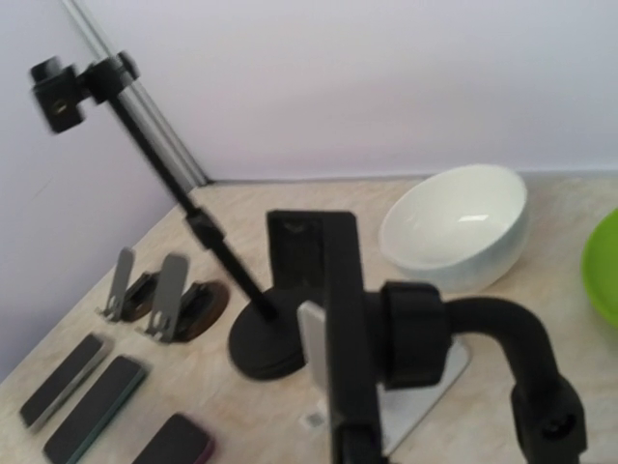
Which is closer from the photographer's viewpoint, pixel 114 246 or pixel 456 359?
pixel 456 359

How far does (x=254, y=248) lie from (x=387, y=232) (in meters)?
0.26

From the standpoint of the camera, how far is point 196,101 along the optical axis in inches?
30.86

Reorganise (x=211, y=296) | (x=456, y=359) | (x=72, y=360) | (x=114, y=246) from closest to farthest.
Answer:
(x=456, y=359) → (x=211, y=296) → (x=72, y=360) → (x=114, y=246)

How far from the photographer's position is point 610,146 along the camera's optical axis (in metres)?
0.41

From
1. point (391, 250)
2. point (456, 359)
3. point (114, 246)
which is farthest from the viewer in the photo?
point (114, 246)

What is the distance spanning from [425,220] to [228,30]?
1.256 feet

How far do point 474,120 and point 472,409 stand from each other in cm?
30.2

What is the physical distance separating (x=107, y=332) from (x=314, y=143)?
0.39 metres

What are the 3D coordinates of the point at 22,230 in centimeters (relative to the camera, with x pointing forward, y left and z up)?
(76.3, 47.5, 0.3)

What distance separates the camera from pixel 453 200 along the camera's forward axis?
0.41m

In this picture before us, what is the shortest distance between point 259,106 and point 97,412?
45.4 cm

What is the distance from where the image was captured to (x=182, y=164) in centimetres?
94.2

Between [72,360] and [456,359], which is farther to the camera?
[72,360]

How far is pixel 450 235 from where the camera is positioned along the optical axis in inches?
16.25

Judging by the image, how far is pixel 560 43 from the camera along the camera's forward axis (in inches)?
14.73

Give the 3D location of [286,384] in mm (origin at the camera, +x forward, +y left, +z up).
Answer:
(410, 15, -129)

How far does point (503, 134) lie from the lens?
1.564ft

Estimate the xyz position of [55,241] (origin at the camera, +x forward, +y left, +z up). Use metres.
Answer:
(0.803, 0.433, -0.015)

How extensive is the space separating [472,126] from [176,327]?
393 millimetres

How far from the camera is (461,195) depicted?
1.340 feet

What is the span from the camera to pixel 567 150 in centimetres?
44.0

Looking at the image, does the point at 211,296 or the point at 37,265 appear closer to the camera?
the point at 211,296
